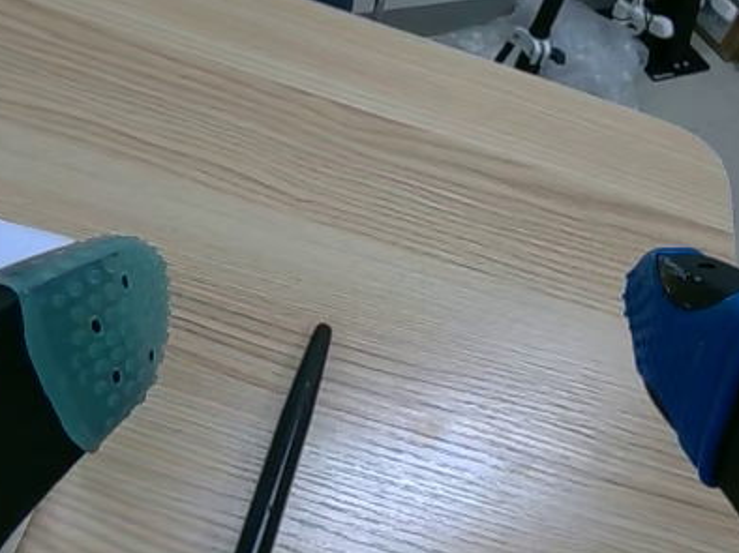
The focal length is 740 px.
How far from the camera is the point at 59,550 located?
24.8 cm

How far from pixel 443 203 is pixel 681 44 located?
1.463m

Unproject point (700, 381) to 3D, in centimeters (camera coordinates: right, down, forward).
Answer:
(4.7, 1.5, 10.0)

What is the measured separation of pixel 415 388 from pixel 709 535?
0.428 ft

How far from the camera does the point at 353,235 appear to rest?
33.6cm

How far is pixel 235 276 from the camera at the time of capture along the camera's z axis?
0.314 m

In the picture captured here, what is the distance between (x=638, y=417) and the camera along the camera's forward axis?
30.3 centimetres

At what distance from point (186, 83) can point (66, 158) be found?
70mm

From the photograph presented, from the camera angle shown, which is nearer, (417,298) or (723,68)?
(417,298)

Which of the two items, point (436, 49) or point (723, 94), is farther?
point (723, 94)

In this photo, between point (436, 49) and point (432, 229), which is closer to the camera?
point (432, 229)

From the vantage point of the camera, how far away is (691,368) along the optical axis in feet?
0.333

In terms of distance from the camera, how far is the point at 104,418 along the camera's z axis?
0.113m

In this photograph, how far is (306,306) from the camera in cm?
31.2

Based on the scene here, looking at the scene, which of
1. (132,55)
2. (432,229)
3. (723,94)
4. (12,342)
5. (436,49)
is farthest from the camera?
(723,94)

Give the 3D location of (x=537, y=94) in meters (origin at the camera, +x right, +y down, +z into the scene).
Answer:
(0.095, -0.104, 0.407)

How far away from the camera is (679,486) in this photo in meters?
0.288

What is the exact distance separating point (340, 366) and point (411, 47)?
0.675ft

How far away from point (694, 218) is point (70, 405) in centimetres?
34.2

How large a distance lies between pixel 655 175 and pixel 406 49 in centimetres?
15.6

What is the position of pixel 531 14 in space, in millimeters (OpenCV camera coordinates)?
(347, -564, 1526)

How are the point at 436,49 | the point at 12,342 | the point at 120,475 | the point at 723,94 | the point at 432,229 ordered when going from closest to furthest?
the point at 12,342 → the point at 120,475 → the point at 432,229 → the point at 436,49 → the point at 723,94

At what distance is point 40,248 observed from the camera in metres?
0.309
